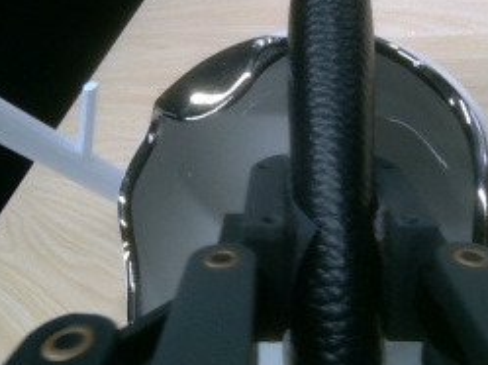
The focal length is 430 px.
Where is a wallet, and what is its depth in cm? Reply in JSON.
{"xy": [332, 122], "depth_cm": 8.8}
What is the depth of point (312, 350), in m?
0.08
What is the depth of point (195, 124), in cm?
16.2
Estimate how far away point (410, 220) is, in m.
0.08
